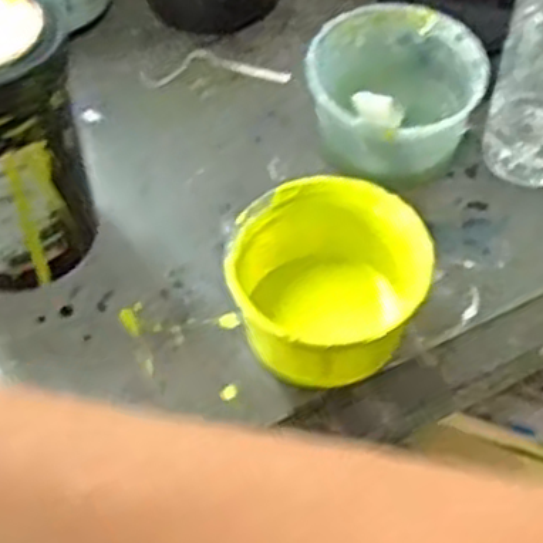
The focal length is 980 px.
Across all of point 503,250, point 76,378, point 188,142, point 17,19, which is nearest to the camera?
point 17,19

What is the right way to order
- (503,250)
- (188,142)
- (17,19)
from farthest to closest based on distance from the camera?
1. (188,142)
2. (503,250)
3. (17,19)

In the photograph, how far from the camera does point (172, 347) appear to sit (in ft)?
1.98

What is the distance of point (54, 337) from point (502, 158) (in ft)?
1.07

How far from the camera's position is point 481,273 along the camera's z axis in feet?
2.09

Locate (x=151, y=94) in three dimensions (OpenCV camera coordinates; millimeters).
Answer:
(-89, -131, 733)

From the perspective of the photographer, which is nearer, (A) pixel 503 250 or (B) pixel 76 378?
(B) pixel 76 378

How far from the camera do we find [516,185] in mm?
678

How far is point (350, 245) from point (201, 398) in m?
0.14

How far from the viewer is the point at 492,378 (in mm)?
668

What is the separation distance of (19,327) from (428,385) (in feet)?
0.88

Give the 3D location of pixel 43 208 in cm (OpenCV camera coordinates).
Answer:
(-13.3, -3.7, 57.1)

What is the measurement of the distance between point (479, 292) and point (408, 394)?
0.269ft

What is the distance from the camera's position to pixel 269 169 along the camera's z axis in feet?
2.25

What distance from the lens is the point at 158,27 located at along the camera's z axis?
2.509 ft

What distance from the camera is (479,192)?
67.4 centimetres

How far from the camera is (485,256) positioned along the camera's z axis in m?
0.64

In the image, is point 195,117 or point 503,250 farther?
point 195,117

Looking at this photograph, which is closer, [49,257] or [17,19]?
[17,19]

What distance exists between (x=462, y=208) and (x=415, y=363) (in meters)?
0.11

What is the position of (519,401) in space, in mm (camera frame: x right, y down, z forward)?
(176, 92, 690)

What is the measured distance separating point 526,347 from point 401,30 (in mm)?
241

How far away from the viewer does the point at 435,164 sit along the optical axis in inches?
26.70
